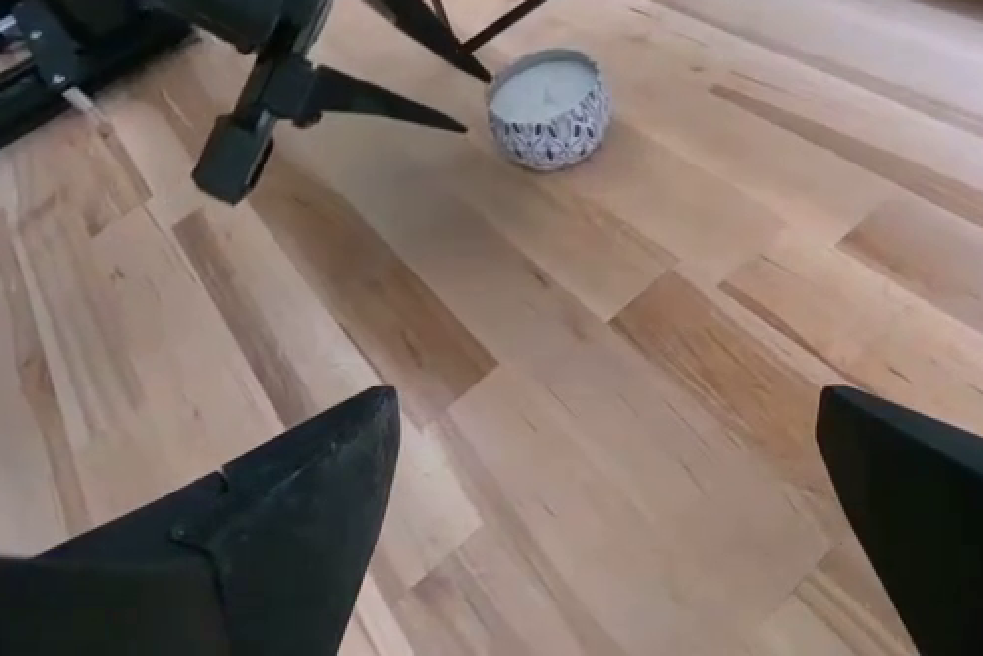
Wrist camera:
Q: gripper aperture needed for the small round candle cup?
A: ~2.3 inches
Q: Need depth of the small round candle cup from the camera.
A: ~12.7 inches
